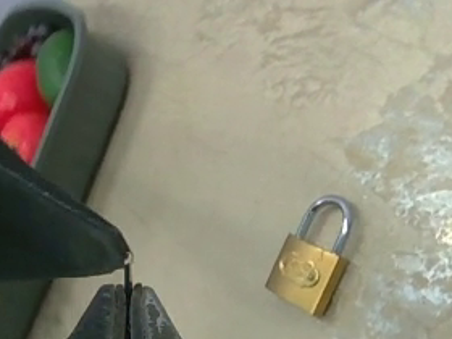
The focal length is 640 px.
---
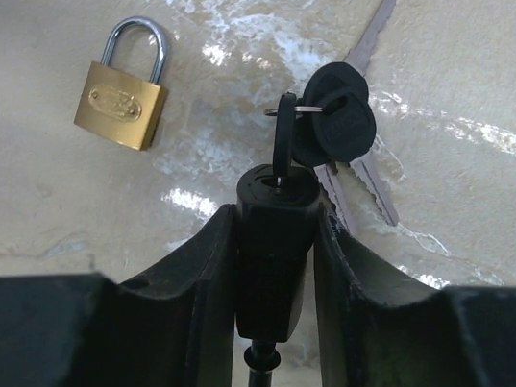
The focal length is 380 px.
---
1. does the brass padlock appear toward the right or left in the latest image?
left
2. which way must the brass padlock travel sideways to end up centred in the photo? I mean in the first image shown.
left
